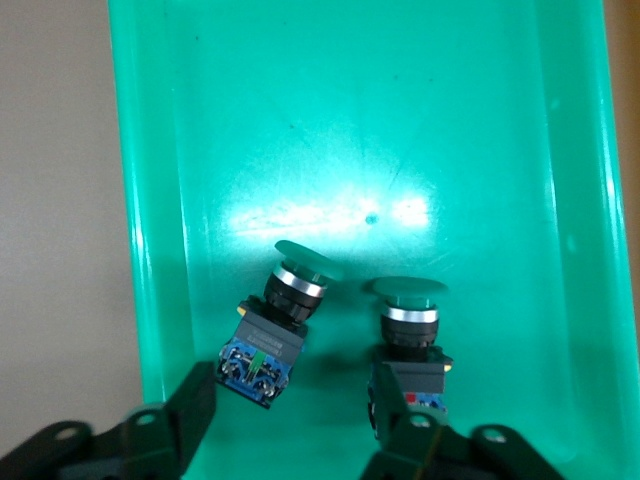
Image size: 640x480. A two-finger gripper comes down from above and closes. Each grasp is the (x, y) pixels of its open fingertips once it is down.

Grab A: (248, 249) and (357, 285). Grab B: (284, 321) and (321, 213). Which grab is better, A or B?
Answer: A

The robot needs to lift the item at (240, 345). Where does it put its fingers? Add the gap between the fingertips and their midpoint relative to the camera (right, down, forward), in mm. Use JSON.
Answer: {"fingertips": [[228, 288], [325, 340]], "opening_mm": 60, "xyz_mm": [-24, 40, 209]}

